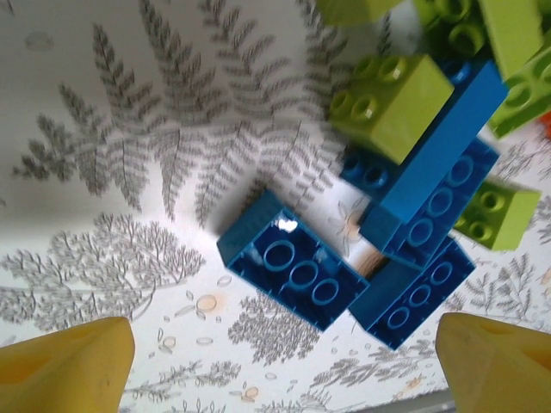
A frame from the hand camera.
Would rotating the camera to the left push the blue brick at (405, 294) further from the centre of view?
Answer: yes
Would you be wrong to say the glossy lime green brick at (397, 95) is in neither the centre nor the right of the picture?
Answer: yes
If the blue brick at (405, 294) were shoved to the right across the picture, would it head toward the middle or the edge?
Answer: the edge
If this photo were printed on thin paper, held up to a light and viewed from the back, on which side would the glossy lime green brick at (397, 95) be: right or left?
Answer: left
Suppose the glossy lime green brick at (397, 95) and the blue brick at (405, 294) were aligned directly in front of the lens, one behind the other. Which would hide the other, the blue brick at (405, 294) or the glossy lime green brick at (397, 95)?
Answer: the glossy lime green brick
